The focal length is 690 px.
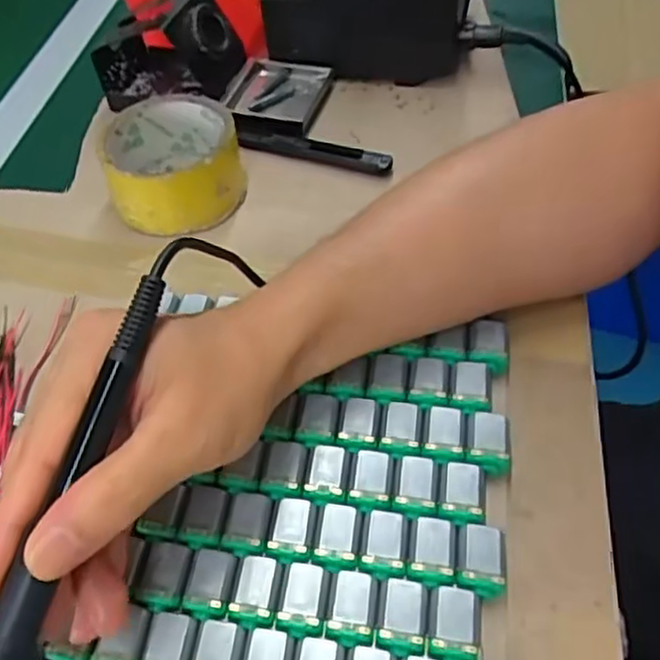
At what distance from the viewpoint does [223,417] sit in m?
0.251

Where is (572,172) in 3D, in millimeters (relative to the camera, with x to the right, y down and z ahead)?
(114, -75, 334)

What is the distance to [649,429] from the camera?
49.5cm

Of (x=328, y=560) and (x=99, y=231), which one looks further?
(x=99, y=231)

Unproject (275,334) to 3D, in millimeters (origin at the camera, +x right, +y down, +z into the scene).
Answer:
(-22, 2, 277)

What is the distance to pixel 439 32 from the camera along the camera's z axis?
1.565 ft

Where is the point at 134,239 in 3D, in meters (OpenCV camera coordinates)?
(-0.122, -0.056, 0.420)

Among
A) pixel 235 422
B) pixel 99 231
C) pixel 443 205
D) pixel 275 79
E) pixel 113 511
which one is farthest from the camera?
pixel 275 79

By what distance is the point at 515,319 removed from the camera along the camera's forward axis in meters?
0.370

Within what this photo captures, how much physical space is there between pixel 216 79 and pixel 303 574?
1.168 feet

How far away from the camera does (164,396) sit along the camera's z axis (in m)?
0.240

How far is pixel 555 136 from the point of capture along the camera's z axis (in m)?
0.330

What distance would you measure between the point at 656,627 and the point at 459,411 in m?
0.188

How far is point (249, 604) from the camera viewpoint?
27.5 centimetres

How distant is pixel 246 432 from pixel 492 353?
0.138 meters

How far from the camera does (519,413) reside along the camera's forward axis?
345mm

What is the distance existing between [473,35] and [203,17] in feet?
0.617

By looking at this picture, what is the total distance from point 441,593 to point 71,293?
262 millimetres

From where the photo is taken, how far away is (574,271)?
1.183 ft

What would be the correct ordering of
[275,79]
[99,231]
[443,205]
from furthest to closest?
[275,79] → [99,231] → [443,205]

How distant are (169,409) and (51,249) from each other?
22.4 cm

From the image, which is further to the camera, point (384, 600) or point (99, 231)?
point (99, 231)

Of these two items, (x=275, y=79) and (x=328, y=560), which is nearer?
(x=328, y=560)
